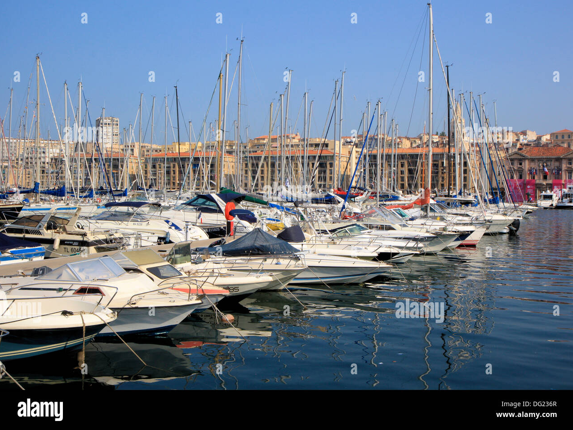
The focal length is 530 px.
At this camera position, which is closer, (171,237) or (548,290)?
(548,290)

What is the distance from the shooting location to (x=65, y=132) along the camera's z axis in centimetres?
4449

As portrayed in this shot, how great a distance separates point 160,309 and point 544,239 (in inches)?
1280

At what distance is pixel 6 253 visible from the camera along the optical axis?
17.1 metres

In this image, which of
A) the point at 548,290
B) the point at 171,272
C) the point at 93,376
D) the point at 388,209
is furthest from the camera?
the point at 388,209

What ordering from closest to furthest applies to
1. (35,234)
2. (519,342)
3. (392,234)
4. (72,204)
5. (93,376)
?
1. (93,376)
2. (519,342)
3. (35,234)
4. (392,234)
5. (72,204)

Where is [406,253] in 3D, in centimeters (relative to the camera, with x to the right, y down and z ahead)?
(491, 157, 2167)

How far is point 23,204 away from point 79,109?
11.7 metres

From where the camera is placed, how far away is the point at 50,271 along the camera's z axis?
1256cm

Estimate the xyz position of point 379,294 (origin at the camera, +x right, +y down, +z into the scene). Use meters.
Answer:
(2.98, 2.54, 17.00)

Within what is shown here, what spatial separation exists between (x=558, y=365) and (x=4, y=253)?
15.9 metres

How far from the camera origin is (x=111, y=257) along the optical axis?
13537 mm

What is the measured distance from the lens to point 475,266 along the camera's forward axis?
75.1 feet

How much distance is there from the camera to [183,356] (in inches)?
421

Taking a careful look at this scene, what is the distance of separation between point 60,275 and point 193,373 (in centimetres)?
450

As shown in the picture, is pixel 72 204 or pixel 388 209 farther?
pixel 72 204

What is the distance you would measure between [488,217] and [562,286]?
791 inches

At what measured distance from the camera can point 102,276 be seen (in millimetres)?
12529

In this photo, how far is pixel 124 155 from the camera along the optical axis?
74.3m

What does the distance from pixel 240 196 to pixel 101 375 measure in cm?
1742

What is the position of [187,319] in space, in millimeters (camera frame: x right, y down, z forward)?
(-2525, 2657, 13480)

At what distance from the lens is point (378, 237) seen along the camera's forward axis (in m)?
23.5
